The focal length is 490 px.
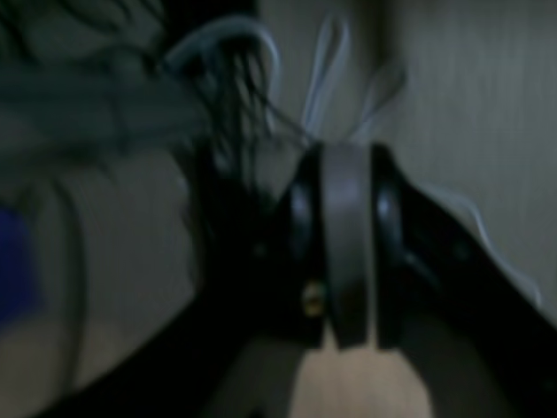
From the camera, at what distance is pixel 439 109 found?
267 mm

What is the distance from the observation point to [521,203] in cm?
27.2

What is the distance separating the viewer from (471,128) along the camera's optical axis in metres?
0.267

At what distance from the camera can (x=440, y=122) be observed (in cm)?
26.9

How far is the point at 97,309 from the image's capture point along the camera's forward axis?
12.39 inches

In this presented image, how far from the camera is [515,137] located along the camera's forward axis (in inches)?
10.43

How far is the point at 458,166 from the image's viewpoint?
0.893 feet

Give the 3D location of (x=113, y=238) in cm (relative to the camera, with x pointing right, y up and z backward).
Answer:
(-9.3, -1.7, -30.4)

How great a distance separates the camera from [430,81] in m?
0.265

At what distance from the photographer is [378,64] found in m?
0.267

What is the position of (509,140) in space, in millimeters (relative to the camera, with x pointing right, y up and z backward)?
(135, 40, -266)
